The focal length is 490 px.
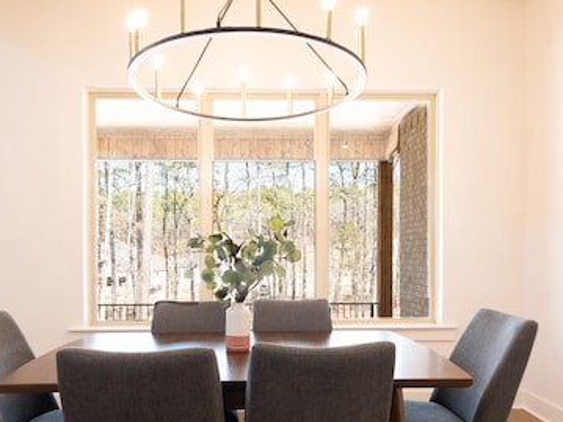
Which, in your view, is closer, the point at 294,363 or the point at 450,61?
the point at 294,363

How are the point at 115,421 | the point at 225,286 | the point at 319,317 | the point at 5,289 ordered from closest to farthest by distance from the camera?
the point at 115,421, the point at 225,286, the point at 319,317, the point at 5,289

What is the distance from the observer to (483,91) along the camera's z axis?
367cm

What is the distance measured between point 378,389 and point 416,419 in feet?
1.93

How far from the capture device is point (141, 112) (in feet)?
12.2

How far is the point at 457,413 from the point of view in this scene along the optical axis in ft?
6.38

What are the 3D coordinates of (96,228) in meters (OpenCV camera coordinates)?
(-1.37, 0.13, 3.59)

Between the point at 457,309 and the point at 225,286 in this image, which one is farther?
the point at 457,309

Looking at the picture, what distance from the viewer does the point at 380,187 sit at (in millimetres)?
3803

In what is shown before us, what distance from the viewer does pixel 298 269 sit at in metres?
3.68

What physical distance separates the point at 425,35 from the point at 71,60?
99.6 inches

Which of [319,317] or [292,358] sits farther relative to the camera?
[319,317]

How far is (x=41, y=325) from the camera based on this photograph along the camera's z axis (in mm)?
3359

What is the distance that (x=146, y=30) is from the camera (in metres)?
3.54

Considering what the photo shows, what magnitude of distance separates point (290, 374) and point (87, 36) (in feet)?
10.2

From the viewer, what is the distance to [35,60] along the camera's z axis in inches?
138

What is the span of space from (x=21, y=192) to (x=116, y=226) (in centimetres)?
69

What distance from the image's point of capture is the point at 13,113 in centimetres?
345

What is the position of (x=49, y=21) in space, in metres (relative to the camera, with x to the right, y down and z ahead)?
(-1.64, -1.33, 3.52)

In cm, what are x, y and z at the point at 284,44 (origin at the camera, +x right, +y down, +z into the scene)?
(2, -117, 359)

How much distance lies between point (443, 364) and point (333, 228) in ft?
6.52

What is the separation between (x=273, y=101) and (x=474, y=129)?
4.80 ft

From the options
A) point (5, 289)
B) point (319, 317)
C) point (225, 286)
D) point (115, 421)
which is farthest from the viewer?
point (5, 289)
